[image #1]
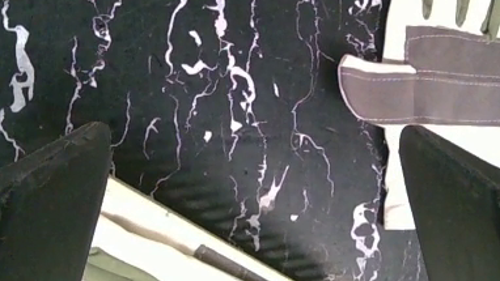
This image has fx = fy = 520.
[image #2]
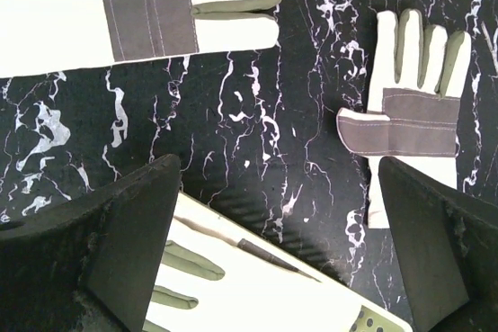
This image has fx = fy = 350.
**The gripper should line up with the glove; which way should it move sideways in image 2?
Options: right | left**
right

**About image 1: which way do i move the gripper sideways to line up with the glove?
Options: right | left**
right

